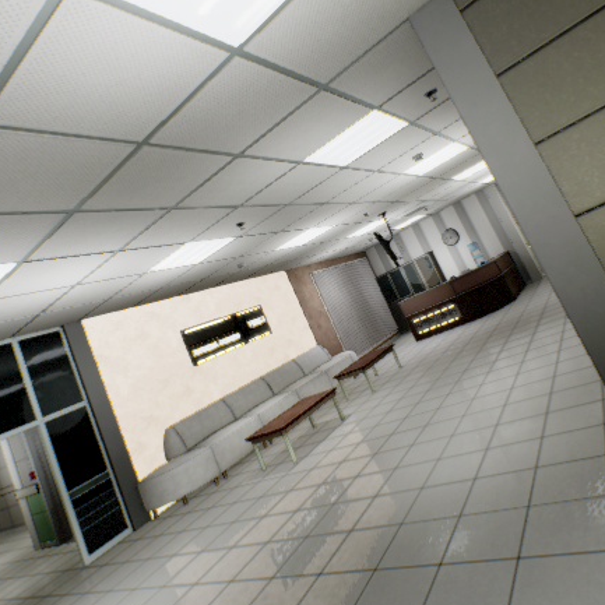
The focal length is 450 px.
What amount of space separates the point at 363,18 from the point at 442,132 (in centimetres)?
351

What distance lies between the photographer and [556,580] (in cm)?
243

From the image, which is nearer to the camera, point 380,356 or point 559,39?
point 559,39

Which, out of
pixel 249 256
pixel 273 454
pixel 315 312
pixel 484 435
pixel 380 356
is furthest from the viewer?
pixel 315 312

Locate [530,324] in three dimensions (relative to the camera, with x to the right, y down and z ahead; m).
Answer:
(4.21, 0.36, 8.20)

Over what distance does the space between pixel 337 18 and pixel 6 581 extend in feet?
31.0

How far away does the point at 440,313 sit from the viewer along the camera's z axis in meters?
12.0

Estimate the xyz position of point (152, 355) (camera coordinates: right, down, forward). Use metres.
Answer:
(-2.69, 0.89, 8.41)

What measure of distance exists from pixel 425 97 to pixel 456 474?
3.56m

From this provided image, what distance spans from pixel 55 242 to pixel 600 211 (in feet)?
14.0

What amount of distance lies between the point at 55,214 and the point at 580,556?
411 centimetres

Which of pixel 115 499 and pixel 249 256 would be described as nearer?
pixel 115 499

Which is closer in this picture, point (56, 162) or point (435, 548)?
point (56, 162)

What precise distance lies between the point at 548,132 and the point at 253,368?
8400mm

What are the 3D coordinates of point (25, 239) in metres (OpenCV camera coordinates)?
(-2.30, -0.55, 3.78)

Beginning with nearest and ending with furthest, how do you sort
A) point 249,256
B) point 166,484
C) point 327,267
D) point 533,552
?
point 533,552
point 166,484
point 249,256
point 327,267

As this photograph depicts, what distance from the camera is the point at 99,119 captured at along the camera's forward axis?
2.58 meters

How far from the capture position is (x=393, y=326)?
15.6 meters

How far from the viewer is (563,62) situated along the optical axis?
7.90 ft

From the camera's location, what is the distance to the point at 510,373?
5988 millimetres

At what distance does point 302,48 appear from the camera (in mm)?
2665

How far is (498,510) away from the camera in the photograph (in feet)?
10.6

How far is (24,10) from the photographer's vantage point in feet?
5.58
